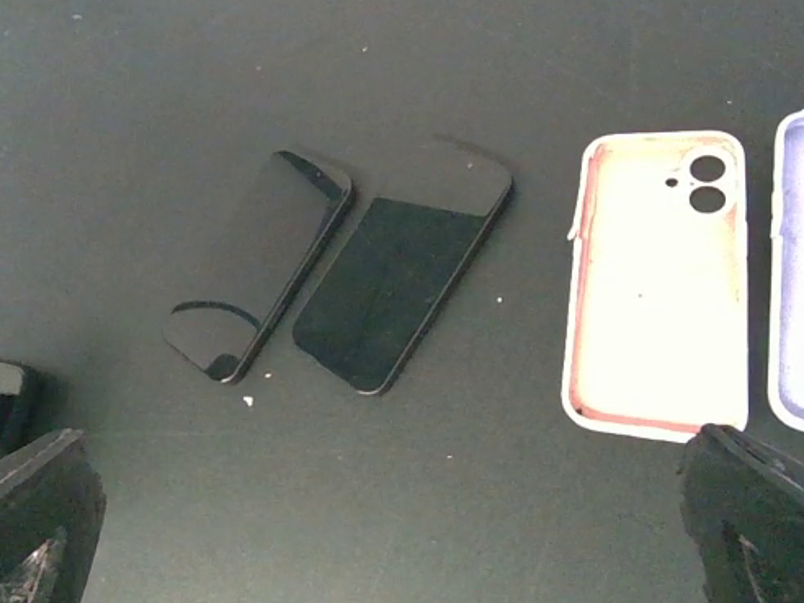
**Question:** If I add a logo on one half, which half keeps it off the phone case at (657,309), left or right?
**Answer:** Left.

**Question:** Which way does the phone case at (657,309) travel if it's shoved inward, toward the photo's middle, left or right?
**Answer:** Left.

